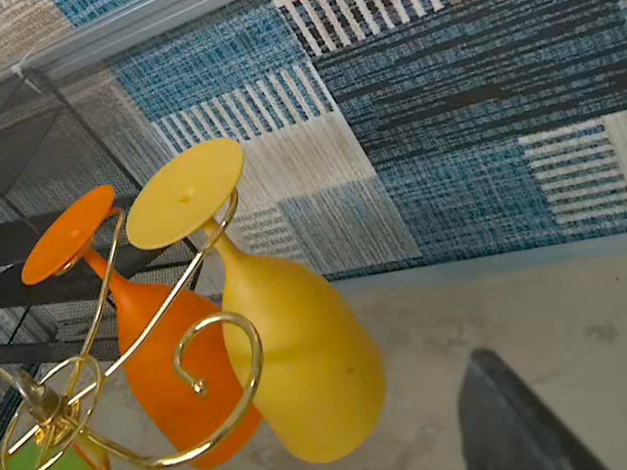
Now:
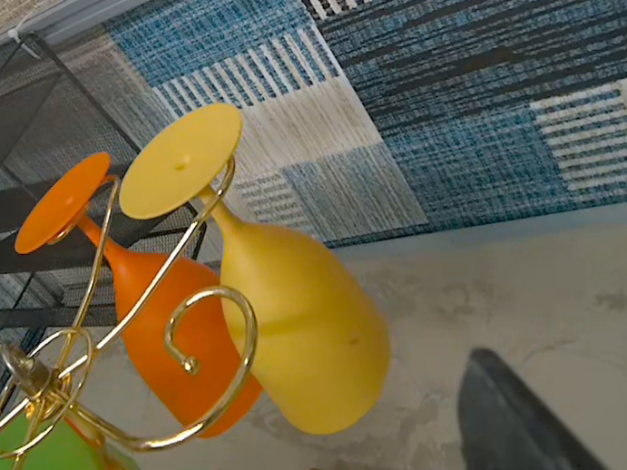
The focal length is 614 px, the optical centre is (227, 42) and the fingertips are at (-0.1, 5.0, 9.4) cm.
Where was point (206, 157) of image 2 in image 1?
[209, 190]
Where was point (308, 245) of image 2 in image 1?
[307, 276]
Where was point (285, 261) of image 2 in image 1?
[285, 291]
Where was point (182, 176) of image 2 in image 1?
[187, 208]
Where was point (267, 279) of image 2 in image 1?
[268, 308]
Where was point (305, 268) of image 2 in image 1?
[305, 297]
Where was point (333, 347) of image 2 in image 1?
[331, 375]
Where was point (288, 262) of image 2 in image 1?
[288, 292]
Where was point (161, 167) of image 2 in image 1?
[166, 200]
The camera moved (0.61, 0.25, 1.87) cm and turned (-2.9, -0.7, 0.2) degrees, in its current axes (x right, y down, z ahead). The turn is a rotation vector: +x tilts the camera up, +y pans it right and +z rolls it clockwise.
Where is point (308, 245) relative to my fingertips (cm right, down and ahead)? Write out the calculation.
Match in image 1: (307, 276)
Lens distortion: small
Corrected for the turn = (307, 276) rotated by (2.9, 0.7, -0.2) degrees = (314, 241)
Shift in x = 314 − 308 = 6 px, too small to triangulate
Depth by eye ≈ 34.9 cm
Right of the camera ≈ 4.6 cm
Down from the camera ≈ 10.8 cm
Offset = (right, down, depth) − fingertips = (4.6, 10.8, 34.9) − (-0.1, 5.0, 9.4) = (4.7, 5.8, 25.5) cm
Is that point where the fingertips would close? no
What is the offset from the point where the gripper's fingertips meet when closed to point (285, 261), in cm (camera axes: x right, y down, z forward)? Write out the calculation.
Match in image 1: (285, 291)
Lens distortion: small
Corrected for the turn = (285, 291) rotated by (2.9, 0.7, -0.2) degrees = (292, 256)
Shift in x = 292 − 285 = 7 px, too small to triangulate
Depth by eye ≈ 33.4 cm
Right of the camera ≈ 3.2 cm
Down from the camera ≈ 11.2 cm
Offset = (right, down, depth) − fingertips = (3.2, 11.2, 33.4) − (-0.1, 5.0, 9.4) = (3.3, 6.2, 24.0) cm
Is that point where the fingertips would close? no
